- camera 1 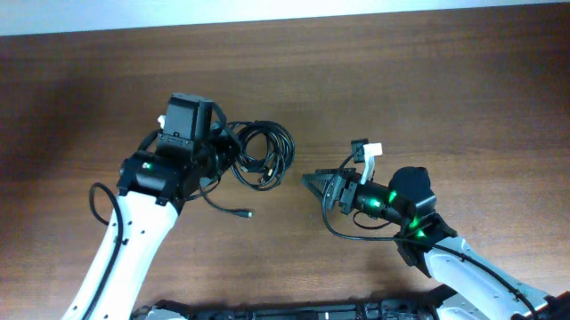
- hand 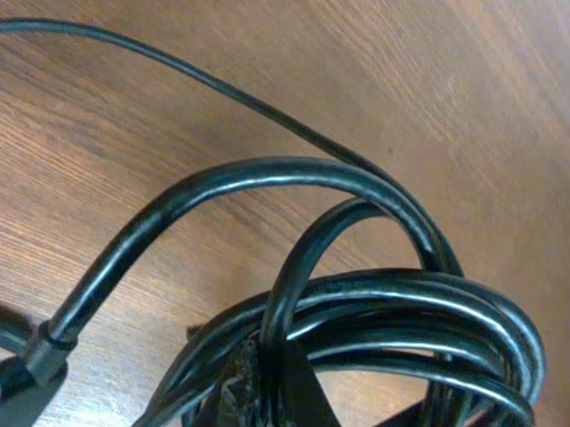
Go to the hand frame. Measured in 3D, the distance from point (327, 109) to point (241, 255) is 0.134 m.
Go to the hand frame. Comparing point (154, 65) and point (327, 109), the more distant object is point (327, 109).
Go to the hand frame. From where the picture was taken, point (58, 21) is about 0.234 m away.
